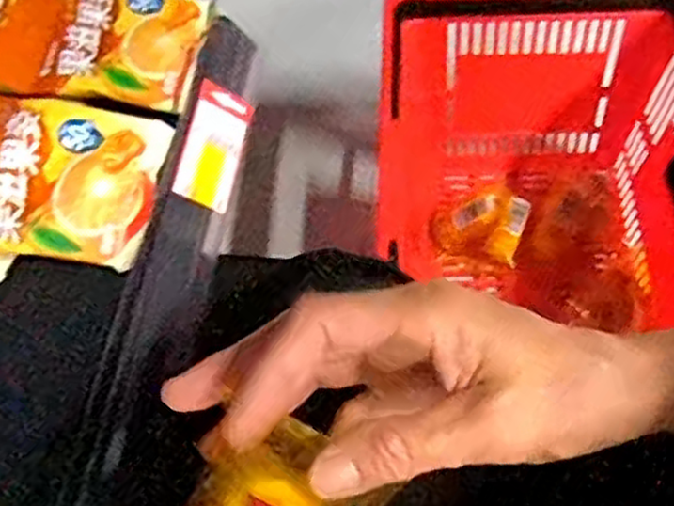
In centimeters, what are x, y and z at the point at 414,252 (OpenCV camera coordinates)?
(9.1, 0.0, 87.0)

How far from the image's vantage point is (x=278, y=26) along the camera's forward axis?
1.197 m

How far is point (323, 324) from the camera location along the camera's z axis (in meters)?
0.260

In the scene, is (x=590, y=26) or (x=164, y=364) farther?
(x=590, y=26)

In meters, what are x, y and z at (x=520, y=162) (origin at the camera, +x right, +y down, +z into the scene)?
(0.228, -0.112, 0.917)

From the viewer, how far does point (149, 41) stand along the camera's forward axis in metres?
0.501

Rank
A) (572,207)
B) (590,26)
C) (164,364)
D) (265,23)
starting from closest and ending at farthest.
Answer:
(164,364), (590,26), (572,207), (265,23)

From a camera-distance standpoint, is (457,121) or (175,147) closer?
(175,147)

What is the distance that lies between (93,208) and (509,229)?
0.521 metres

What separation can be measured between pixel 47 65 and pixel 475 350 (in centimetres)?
35.5

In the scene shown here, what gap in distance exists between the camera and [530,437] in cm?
25.6

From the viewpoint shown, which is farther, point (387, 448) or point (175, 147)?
point (175, 147)

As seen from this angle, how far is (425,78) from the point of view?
0.835m

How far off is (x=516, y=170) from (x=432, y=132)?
12.4cm

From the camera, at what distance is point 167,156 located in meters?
0.473

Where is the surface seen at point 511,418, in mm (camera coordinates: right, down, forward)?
(61, 57, 255)

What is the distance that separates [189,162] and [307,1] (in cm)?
76.1

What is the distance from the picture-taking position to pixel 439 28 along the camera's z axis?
788 mm

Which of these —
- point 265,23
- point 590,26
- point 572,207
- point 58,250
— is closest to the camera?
point 58,250

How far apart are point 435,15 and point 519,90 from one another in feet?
0.465

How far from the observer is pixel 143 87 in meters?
0.484

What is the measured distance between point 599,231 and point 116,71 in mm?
586

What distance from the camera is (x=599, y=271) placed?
33.54 inches
